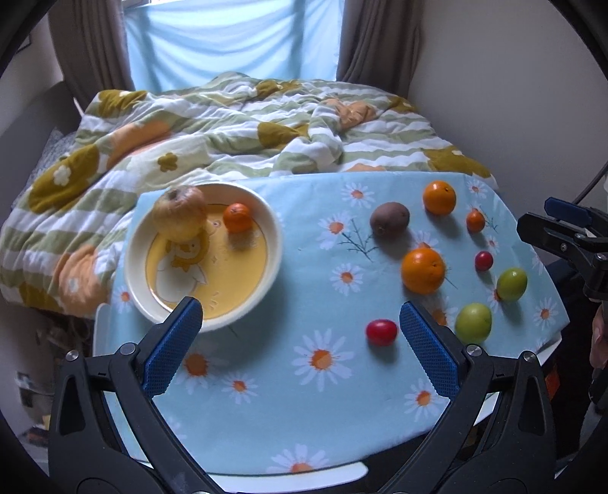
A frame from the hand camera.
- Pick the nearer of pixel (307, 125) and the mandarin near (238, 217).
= mandarin near (238, 217)
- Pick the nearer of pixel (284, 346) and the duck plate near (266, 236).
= pixel (284, 346)
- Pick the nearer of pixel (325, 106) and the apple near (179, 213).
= apple near (179, 213)
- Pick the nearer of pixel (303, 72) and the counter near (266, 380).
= counter near (266, 380)
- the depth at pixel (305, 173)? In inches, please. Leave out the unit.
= 22.1
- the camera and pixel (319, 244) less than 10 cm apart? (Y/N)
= N
